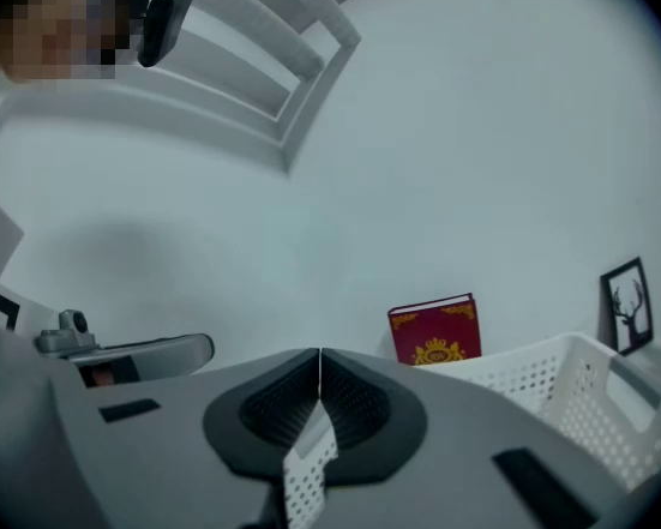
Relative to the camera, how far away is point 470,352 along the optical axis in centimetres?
27.9

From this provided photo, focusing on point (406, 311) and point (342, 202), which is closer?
point (406, 311)

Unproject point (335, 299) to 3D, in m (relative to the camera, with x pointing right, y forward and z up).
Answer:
(0.016, 0.582, -0.113)

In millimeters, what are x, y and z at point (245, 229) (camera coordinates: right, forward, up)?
(-239, 471, 97)

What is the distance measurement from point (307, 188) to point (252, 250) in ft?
1.030

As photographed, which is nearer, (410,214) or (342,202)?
(410,214)

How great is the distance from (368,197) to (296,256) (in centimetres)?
30.3

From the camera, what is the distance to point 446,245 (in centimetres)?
39.6

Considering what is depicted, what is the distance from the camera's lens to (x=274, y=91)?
628 mm

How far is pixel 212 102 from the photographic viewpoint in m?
0.442

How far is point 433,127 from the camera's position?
37.8 cm

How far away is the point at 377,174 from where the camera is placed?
1.582 ft

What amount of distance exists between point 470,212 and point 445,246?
10.0 cm

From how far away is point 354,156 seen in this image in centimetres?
51.8

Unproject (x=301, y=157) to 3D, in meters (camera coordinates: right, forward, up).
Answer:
(-0.110, 0.640, 0.420)

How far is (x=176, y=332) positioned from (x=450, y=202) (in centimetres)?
65.9

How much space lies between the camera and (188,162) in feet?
1.175

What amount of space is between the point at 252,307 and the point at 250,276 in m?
0.082

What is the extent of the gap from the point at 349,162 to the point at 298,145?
0.916 ft

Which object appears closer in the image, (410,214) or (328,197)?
(410,214)

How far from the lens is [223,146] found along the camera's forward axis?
0.460m

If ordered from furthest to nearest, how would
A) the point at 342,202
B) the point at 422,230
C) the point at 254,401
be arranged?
the point at 342,202, the point at 422,230, the point at 254,401

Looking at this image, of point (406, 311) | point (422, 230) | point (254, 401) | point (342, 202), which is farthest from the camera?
point (342, 202)
